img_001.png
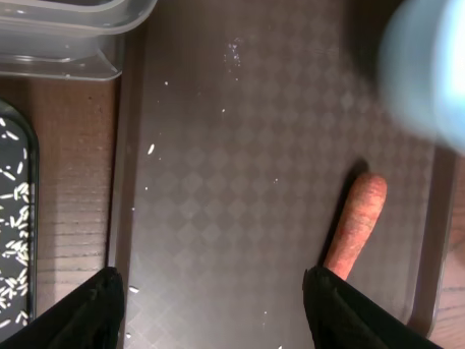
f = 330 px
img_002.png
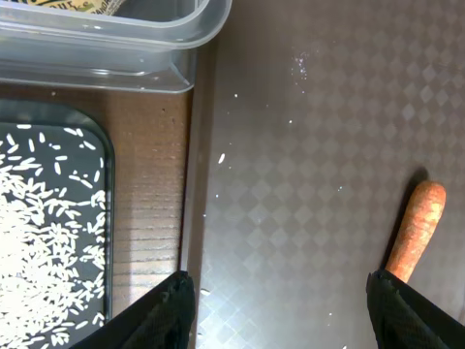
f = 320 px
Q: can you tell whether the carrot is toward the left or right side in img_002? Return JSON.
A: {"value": "right"}
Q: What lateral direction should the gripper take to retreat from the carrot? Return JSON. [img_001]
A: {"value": "left"}
